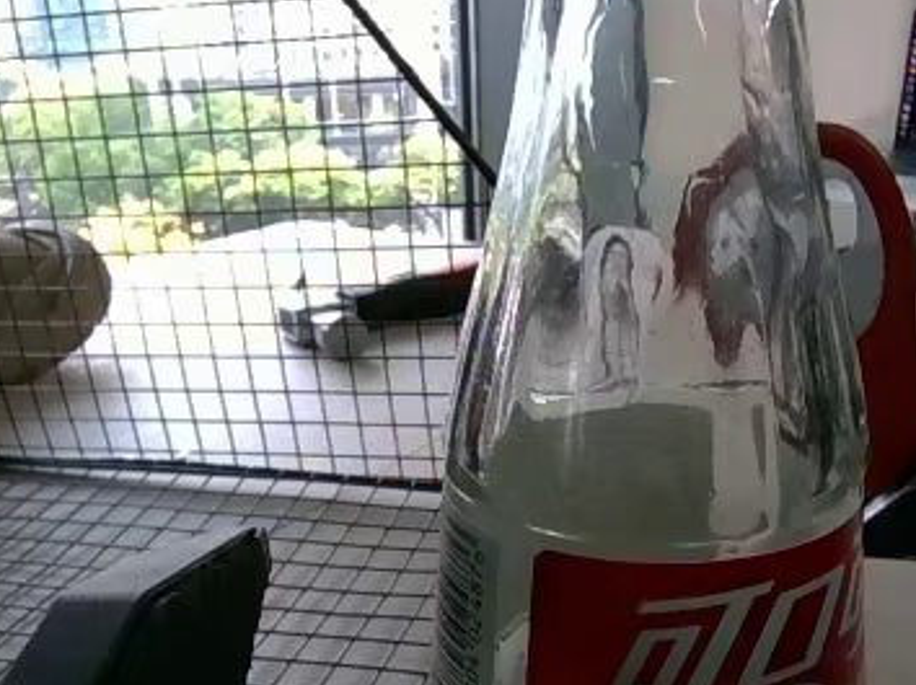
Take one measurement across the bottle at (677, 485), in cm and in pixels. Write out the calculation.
Real span ≈ 4.9 cm
Opposite edges: (443, 485), (862, 485)
Span in pixels = 862 - 443 = 419 px
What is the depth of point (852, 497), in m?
0.117
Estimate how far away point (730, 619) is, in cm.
10.8
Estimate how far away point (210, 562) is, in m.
0.087
